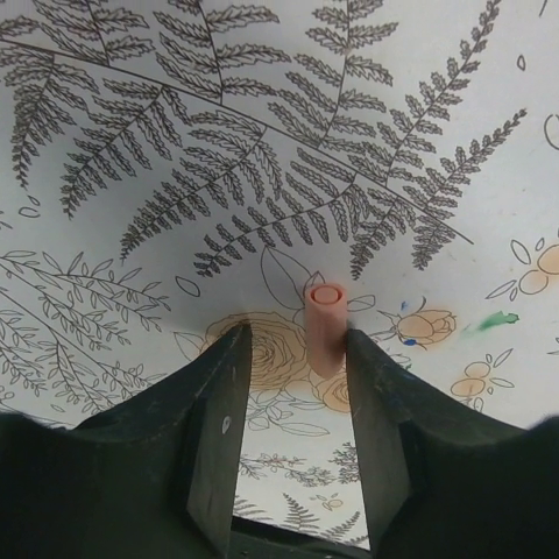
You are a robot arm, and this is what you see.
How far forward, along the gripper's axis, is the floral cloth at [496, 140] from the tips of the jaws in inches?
0.6 inches.
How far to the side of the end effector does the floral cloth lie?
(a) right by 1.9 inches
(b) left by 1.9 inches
a
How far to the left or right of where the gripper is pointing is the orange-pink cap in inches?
Right by 0.4 inches.
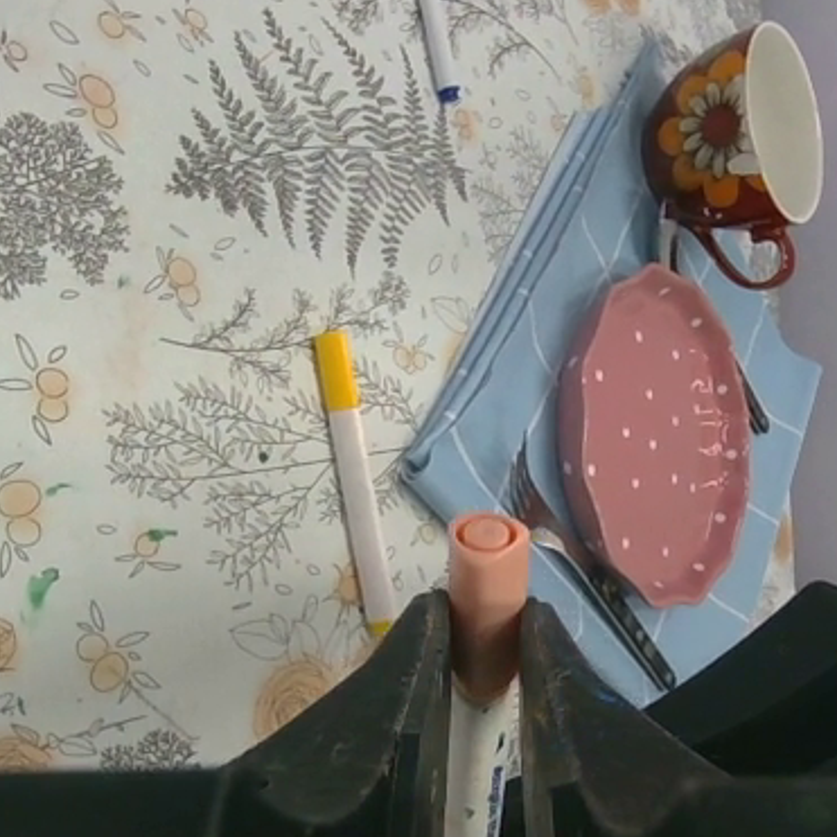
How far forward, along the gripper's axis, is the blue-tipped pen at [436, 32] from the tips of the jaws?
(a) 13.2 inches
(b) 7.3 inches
a
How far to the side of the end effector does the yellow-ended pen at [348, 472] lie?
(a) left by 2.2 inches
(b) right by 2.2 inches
a
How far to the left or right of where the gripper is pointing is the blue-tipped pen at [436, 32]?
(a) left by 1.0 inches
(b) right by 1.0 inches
a
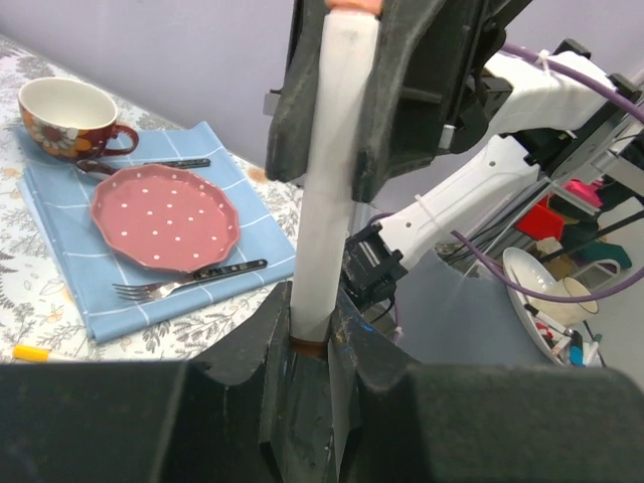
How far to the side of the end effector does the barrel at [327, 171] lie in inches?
Right by 0.2 inches.
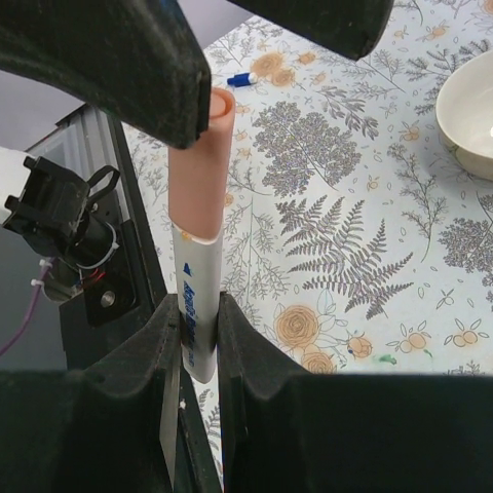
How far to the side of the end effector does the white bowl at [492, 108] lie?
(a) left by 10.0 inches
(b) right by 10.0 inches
b
